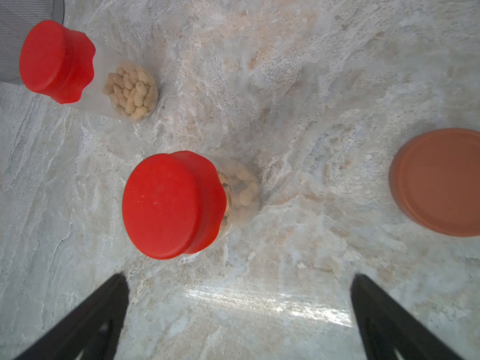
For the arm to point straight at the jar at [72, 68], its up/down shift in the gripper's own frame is 5.5 centimeters up.
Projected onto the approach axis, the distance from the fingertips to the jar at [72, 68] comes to 16.4 centimeters.
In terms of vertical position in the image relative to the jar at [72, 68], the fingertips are further down.
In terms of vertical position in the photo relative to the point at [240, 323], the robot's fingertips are further up.
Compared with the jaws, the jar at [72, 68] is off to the left.
